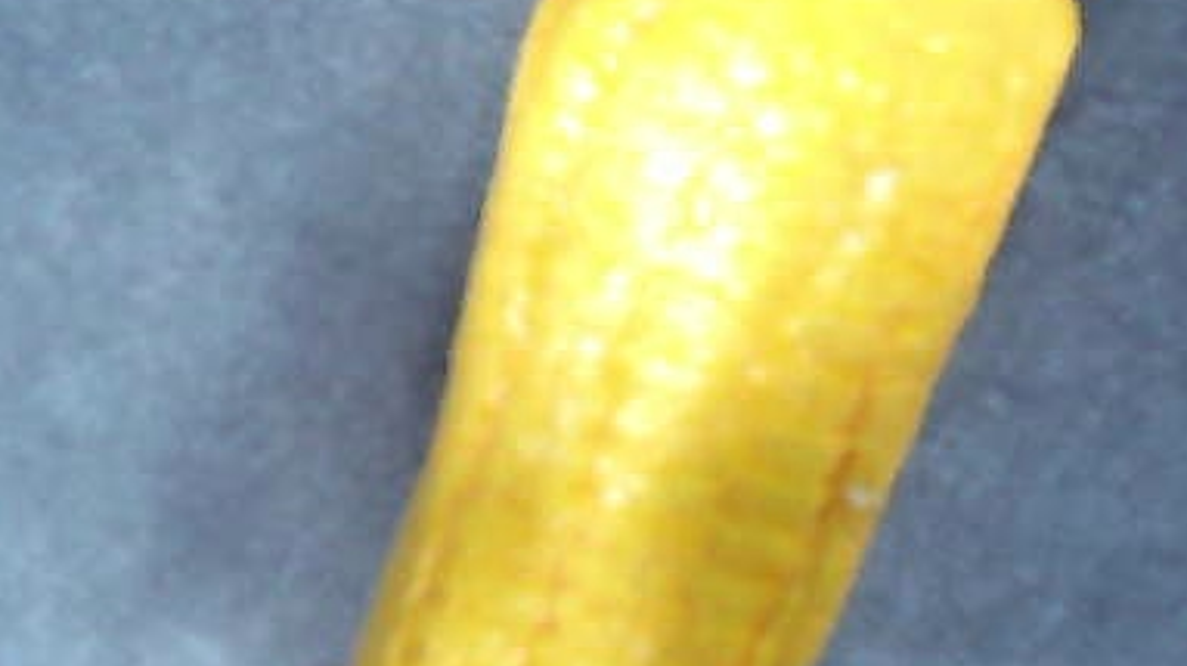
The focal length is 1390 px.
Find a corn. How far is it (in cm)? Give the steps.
Pixel: (723, 419)
Opposite edges: (440, 407), (854, 574)
Size in pixels = √((854 - 440)² + (574 - 407)²) = 446 px
True size ≈ 3.7 cm
Distance = focal length × true size / size in pixels = 1390 × 3.7 / 446 = 11.5 cm
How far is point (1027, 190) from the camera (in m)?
0.138
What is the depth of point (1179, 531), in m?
0.144
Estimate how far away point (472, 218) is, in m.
0.140
